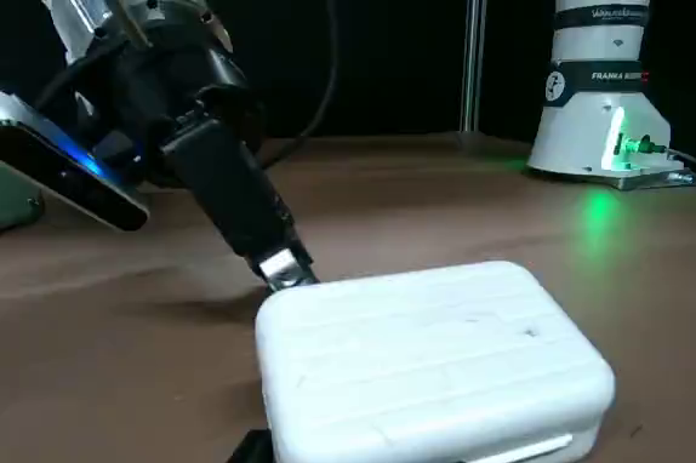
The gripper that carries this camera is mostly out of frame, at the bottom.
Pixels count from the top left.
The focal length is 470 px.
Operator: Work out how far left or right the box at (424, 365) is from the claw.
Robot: 1.9 cm right
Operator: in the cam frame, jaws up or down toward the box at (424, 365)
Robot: up
